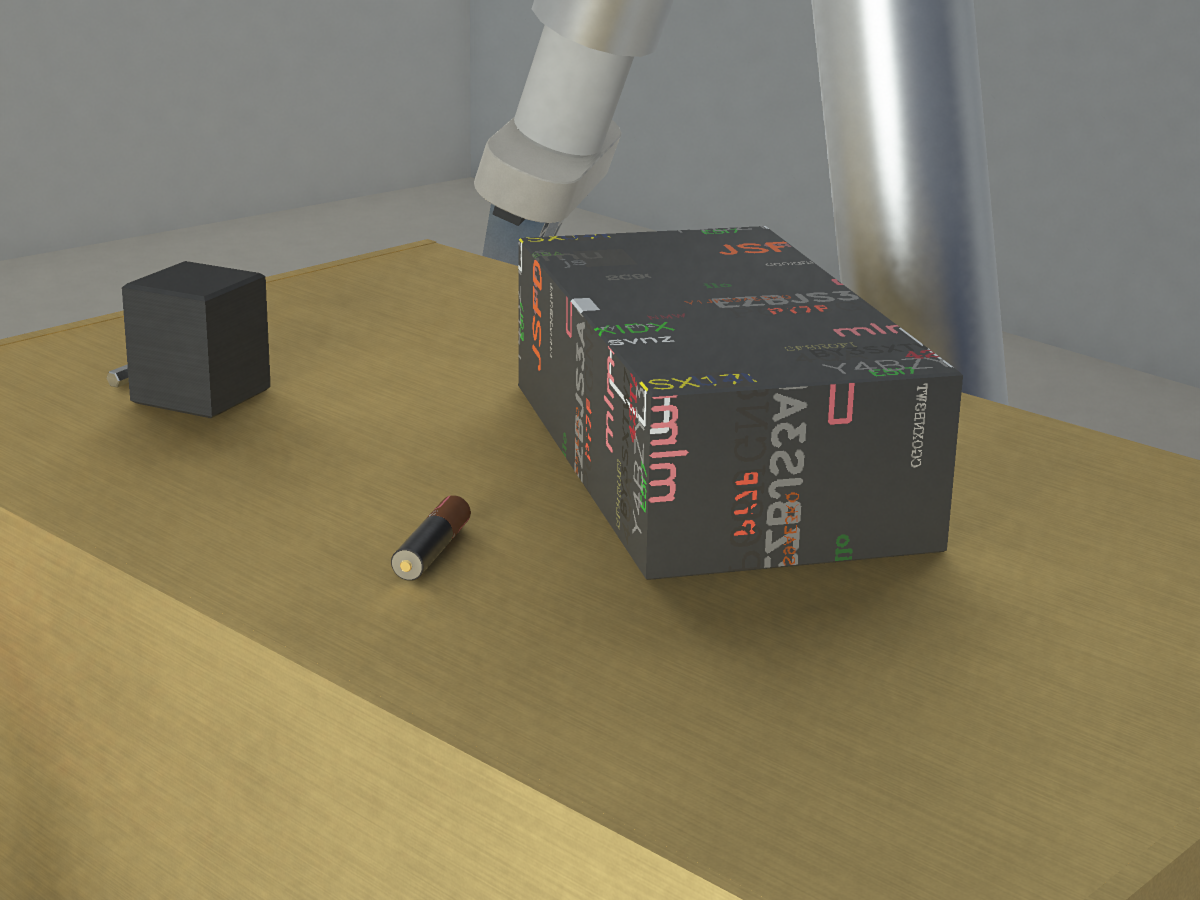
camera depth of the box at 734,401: 56.0 cm.
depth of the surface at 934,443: 58.3 cm.
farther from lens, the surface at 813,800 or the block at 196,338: The block at 196,338.
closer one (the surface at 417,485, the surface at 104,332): The surface at 417,485.
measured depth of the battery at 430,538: 57.8 cm.
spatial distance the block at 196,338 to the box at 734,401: 22.6 cm.
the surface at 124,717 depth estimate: 59.7 cm.
